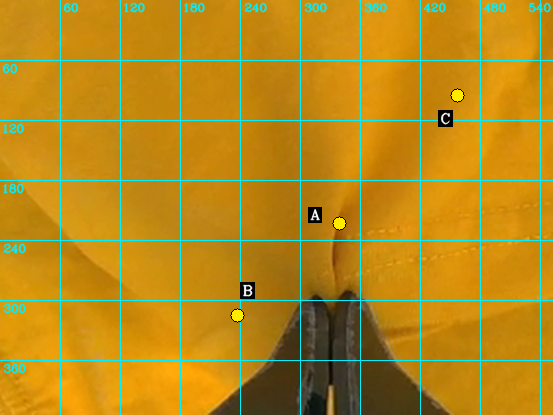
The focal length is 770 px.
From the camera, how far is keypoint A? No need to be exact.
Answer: 7 inches.
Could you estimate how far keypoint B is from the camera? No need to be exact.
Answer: 7 inches.
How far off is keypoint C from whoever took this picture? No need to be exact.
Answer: 7 inches.
